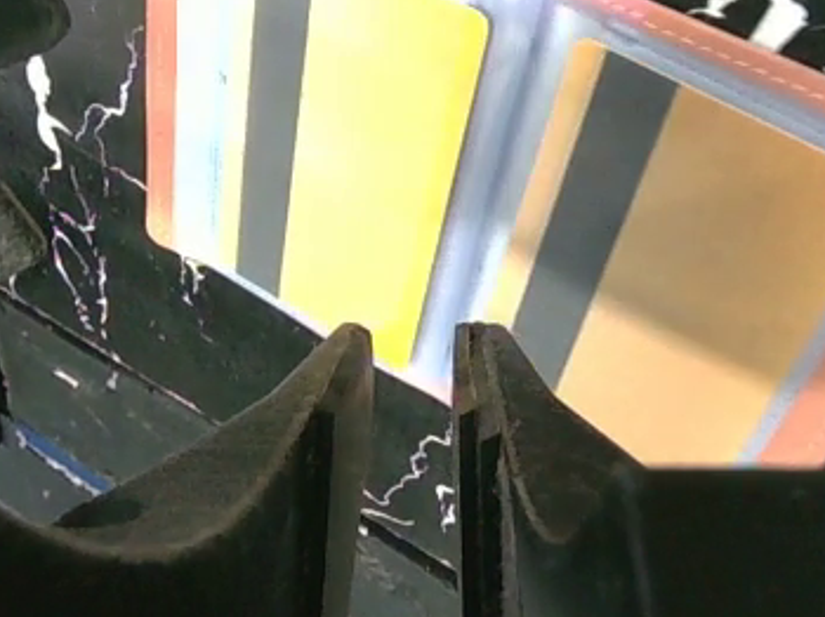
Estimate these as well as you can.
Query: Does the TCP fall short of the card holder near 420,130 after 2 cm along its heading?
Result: yes
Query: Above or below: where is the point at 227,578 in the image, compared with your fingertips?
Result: below
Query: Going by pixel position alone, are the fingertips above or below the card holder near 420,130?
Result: below
